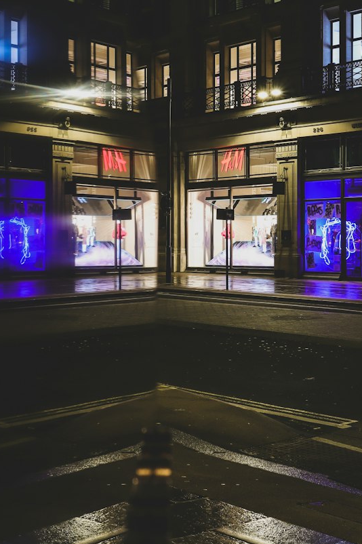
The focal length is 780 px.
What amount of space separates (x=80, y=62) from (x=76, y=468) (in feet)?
97.3

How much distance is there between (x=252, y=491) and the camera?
221 inches

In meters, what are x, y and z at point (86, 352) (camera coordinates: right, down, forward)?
(-1.52, 1.29, 12.59)

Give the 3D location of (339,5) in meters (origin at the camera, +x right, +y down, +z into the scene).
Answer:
(6.11, -10.28, 29.84)

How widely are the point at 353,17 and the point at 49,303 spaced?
16941 millimetres

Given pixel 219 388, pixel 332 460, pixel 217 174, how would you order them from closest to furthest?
pixel 332 460 → pixel 219 388 → pixel 217 174

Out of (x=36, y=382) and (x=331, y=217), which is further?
(x=331, y=217)

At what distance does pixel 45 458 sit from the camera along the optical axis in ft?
21.3

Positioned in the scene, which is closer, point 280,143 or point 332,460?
point 332,460

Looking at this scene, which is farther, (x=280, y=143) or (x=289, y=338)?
(x=280, y=143)

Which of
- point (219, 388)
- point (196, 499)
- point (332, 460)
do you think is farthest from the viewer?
point (219, 388)

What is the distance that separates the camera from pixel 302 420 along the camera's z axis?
7.98 m

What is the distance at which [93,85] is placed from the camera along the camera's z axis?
34.2 meters

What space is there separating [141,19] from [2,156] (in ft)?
39.5

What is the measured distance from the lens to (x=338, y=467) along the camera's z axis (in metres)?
6.34

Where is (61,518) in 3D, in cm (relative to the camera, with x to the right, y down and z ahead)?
(-75, 154, 492)

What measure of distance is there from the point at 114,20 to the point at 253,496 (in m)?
32.6

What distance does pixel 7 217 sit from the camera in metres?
30.1

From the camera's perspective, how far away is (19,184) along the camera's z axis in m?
30.6

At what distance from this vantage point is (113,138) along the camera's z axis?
114 ft

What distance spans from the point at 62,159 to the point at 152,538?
30792mm

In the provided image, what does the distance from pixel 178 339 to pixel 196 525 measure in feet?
31.3

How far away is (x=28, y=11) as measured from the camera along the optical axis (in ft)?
98.5
